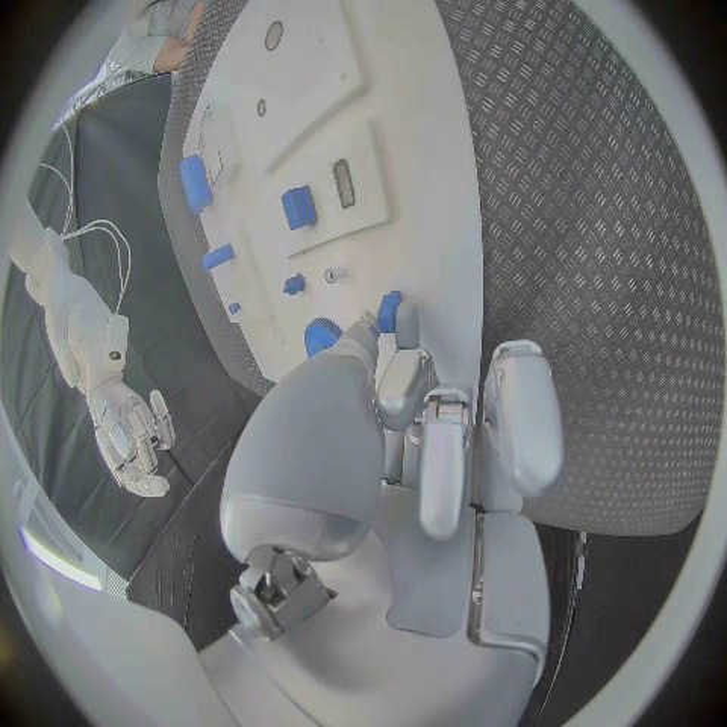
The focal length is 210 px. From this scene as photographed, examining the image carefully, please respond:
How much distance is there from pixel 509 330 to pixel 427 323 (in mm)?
55

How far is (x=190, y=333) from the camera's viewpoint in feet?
2.763

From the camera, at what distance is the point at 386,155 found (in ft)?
0.301

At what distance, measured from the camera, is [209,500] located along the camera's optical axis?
76.9 cm

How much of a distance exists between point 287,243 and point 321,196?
0.057 metres

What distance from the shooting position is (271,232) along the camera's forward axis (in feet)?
0.544

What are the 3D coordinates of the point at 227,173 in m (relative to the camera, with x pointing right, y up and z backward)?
(-0.142, 0.159, -0.147)

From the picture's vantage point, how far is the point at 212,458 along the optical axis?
101.1cm

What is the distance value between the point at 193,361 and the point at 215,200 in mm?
1025

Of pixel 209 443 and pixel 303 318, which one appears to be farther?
pixel 209 443

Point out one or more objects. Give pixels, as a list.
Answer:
- small blue peg (390,314)

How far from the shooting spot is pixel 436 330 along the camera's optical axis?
135 mm

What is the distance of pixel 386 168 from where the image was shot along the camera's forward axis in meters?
0.096

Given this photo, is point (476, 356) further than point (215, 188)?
No

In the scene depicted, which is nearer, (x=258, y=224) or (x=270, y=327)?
(x=258, y=224)

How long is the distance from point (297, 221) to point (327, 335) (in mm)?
85

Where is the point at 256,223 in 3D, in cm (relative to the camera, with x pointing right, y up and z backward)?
(-11.2, 11.7, -17.3)

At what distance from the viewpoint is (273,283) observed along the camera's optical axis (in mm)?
210
